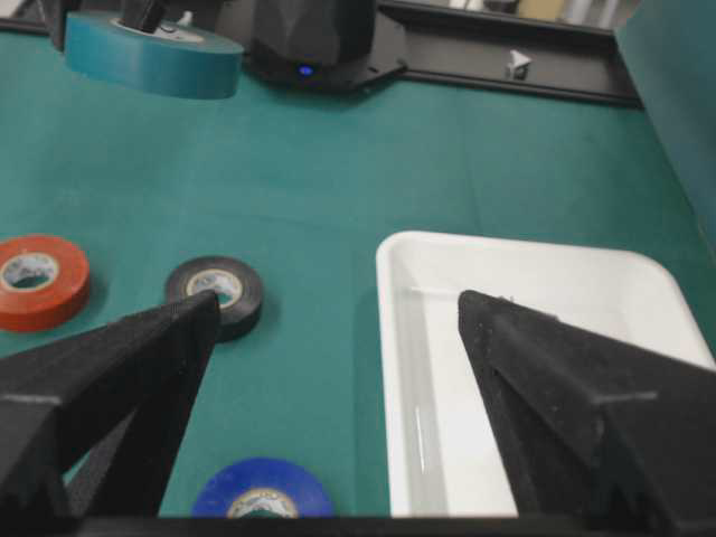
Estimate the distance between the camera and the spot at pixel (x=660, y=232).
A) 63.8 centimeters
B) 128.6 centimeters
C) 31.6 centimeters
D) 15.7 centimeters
A) 63.8 centimeters
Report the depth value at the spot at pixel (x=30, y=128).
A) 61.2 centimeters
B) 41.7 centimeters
A) 61.2 centimeters
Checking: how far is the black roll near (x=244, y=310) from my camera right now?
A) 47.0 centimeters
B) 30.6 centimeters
A) 47.0 centimeters
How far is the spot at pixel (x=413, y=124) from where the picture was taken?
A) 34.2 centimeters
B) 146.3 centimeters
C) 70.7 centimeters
C) 70.7 centimeters
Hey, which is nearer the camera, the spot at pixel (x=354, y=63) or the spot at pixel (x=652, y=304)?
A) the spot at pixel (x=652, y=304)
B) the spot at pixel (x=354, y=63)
A) the spot at pixel (x=652, y=304)
